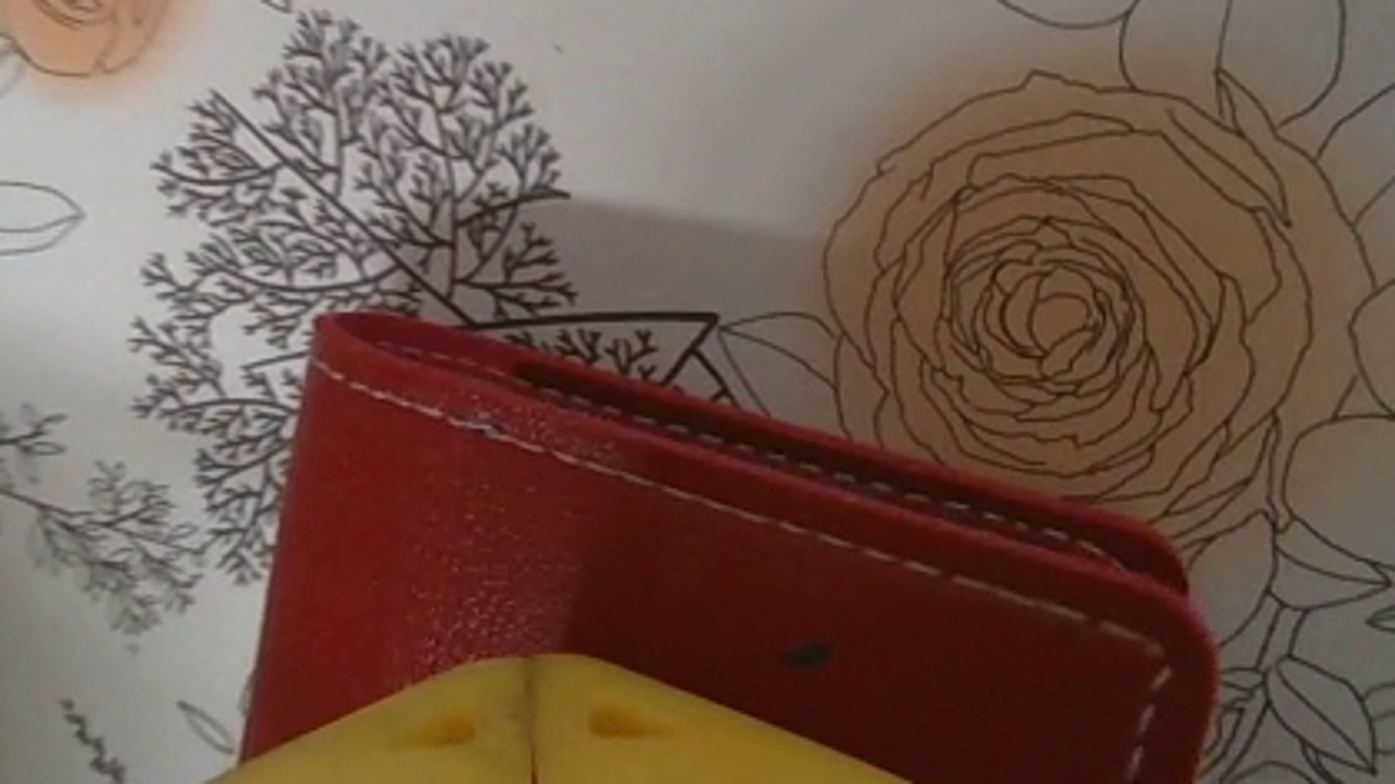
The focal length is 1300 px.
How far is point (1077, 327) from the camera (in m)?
0.10
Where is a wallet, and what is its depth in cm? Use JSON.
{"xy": [994, 642], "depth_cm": 8.7}
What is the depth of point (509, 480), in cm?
10.2
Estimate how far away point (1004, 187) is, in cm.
10.6
